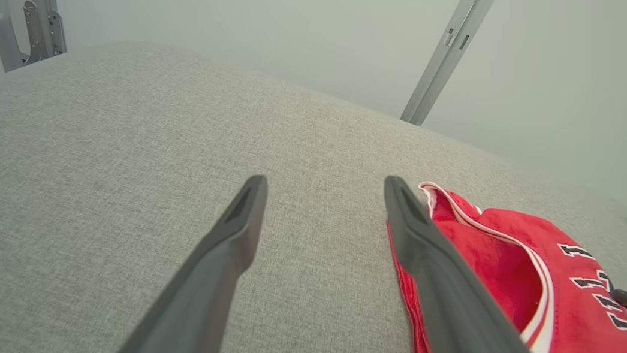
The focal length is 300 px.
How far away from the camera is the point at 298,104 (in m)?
0.377

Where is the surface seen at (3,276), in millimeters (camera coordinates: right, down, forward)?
(-164, 53, 148)

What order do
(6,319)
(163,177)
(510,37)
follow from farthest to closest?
1. (510,37)
2. (163,177)
3. (6,319)

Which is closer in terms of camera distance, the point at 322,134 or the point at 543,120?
the point at 322,134

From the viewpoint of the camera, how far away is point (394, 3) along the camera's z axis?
1.947 feet

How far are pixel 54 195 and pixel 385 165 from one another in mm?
284

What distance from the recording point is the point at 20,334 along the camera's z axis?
0.440 feet

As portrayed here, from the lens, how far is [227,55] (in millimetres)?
680

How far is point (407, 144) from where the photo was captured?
0.376 meters

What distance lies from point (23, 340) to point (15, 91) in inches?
9.16

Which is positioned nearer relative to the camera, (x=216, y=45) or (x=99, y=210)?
(x=99, y=210)

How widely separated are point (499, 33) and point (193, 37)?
2.226ft

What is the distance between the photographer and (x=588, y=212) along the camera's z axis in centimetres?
38.9

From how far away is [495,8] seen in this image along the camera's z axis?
0.579 m

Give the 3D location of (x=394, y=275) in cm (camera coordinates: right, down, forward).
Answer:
(6.0, 7.3, 21.5)

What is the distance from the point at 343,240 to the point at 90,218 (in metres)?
0.171

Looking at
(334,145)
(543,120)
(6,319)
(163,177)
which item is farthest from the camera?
(543,120)

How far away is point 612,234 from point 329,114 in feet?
1.323

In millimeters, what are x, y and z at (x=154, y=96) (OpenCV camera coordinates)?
(-163, -82, 297)

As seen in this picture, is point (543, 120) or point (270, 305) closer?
point (270, 305)

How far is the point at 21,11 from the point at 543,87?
4.030 ft

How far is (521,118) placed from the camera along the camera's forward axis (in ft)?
2.345

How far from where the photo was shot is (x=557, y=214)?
1.162 feet
